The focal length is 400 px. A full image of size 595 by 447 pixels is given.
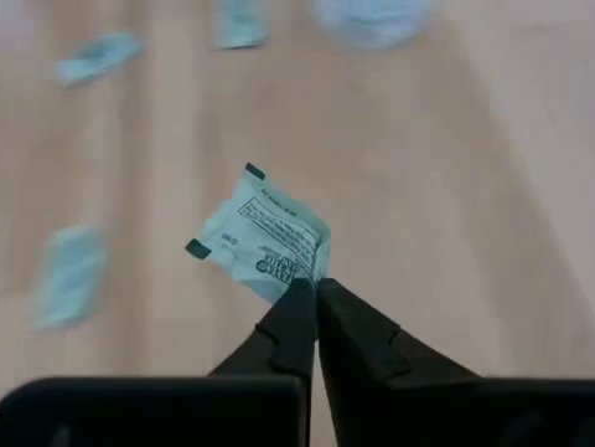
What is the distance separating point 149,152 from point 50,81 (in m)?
0.111

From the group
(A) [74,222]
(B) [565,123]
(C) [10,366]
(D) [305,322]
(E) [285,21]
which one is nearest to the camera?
(D) [305,322]

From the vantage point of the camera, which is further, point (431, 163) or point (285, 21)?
point (285, 21)

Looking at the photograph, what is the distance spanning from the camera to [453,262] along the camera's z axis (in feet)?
0.737

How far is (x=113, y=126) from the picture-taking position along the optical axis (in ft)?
0.886

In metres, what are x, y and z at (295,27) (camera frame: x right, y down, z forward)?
(-0.002, -0.150, 0.307)

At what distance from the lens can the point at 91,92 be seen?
284 mm

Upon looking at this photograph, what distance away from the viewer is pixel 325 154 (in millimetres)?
257

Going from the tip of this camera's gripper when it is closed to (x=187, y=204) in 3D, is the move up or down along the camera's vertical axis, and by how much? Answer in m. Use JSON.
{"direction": "up", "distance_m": 0.031}

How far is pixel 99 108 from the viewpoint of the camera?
0.910 ft

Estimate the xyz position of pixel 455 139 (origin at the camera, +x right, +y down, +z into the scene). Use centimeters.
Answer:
(10.0, -5.3, 26.0)

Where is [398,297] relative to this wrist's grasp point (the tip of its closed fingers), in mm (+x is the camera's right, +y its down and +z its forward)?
(49, 20, 107)

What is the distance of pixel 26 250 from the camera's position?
231 millimetres

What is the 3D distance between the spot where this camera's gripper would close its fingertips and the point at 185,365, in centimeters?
12.4

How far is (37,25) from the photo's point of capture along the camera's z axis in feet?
1.041

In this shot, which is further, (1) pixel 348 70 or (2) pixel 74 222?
(1) pixel 348 70

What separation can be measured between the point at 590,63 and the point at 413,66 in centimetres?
11.9

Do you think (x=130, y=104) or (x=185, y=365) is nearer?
(x=185, y=365)

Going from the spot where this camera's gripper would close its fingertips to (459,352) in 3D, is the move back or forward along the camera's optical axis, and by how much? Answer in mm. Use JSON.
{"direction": "forward", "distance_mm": 95}

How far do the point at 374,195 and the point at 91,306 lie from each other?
0.175 meters

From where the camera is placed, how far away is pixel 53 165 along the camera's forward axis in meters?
0.256

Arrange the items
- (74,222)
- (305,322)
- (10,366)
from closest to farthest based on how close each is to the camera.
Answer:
(305,322) < (10,366) < (74,222)

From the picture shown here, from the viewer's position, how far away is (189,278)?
0.729 feet

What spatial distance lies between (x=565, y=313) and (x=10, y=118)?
1.217 feet

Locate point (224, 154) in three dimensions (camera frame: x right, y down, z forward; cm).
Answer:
(-4.7, -4.5, 25.8)

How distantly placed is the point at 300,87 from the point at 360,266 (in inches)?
5.34

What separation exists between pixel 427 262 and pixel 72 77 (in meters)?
0.282
